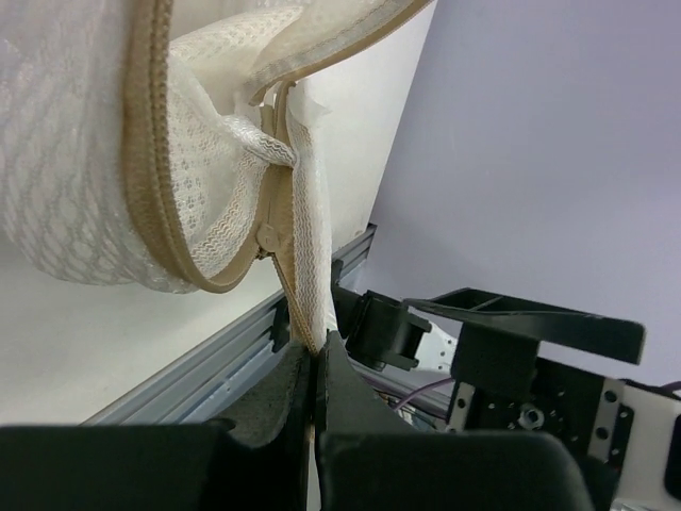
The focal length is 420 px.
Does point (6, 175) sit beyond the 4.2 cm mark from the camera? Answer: yes
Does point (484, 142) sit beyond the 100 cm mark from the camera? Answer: no
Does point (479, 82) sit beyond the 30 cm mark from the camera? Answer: yes
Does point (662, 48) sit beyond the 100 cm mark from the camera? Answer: no
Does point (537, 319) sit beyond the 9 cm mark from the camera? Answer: yes
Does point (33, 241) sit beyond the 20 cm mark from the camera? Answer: no
